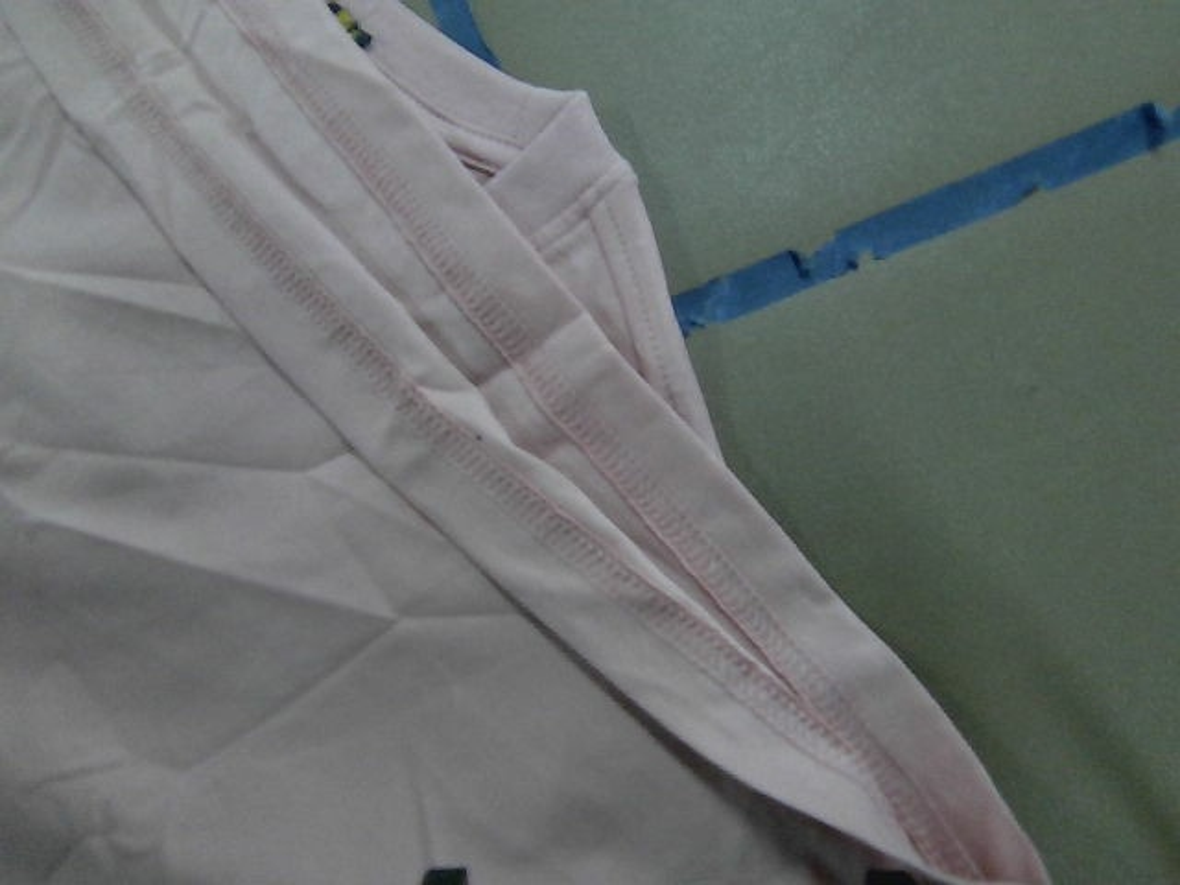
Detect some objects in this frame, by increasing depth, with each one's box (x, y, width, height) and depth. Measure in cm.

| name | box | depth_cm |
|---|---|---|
| blue tape | [673, 103, 507, 233] | 17.9 |
| light pink shirt | [0, 0, 1045, 885] | 18.7 |

